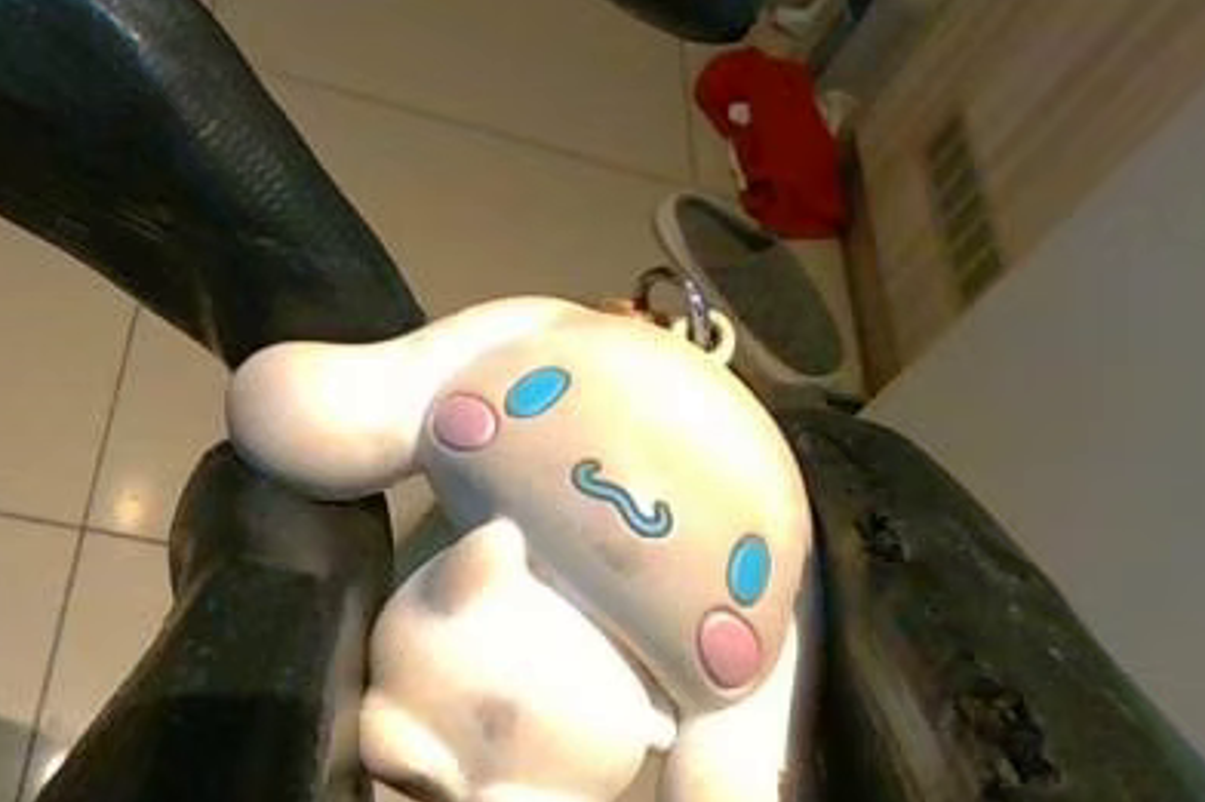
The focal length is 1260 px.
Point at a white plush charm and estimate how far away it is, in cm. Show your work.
Location: (616, 606)
Endpoints: (371, 664), (814, 575)
Span in the image = √((814 − 371)² + (664 − 575)²) = 452 px
Real span ≈ 2.9 cm
Distance = focal length × real span / span in the image = 1260 × 2.9 / 452 = 8.1 cm
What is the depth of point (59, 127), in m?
0.093
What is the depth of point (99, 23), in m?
0.090
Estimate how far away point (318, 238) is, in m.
0.099
